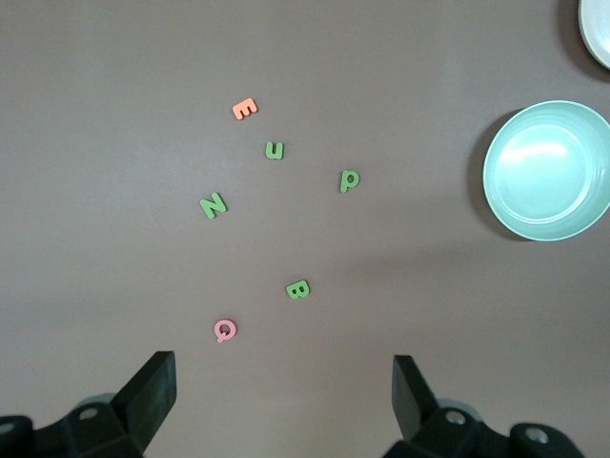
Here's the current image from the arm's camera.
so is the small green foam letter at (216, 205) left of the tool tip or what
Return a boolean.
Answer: true
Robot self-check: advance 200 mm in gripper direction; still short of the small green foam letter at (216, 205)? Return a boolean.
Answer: true
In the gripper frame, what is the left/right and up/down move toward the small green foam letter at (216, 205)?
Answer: left 126 mm, up 69 mm
